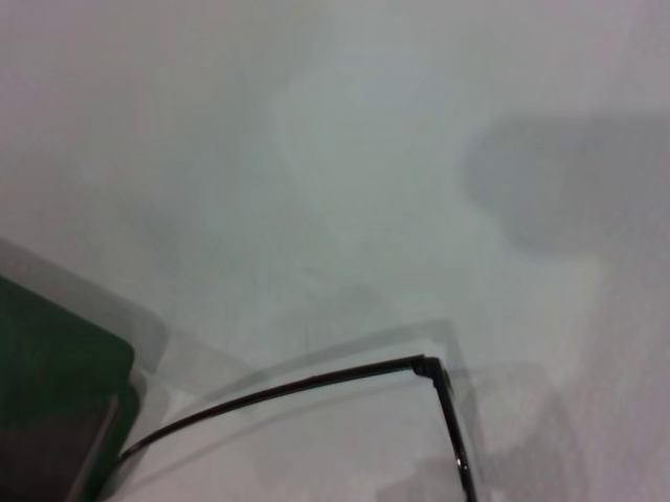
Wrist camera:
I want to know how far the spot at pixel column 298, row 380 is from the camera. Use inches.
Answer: 10.2 inches
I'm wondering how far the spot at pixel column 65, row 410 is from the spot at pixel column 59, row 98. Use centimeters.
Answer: 15.8 centimeters
